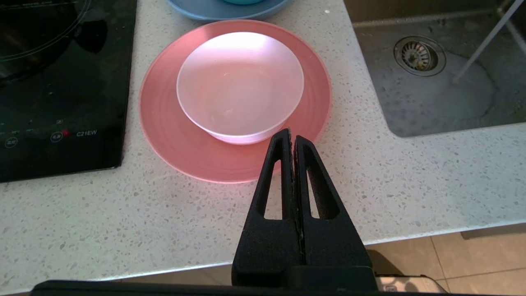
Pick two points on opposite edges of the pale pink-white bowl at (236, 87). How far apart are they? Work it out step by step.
Actual size: about 11.3 cm
Opposite edges: (204, 129), (276, 39)
Size in pixels = sqrt((276 - 204)^2 + (129 - 39)^2) = 115 px
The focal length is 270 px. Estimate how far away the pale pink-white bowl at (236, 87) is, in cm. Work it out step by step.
Distance from the camera = focal length * actual size / size in pixels = 270 * 11.3 / 115 = 26.5 cm
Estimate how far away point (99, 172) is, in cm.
27.2
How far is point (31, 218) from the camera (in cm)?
25.6
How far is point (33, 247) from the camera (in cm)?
24.5
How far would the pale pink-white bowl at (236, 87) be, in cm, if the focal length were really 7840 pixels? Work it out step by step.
Distance from the camera = focal length * actual size / size in pixels = 7840 * 11.3 / 115 = 770.4 cm
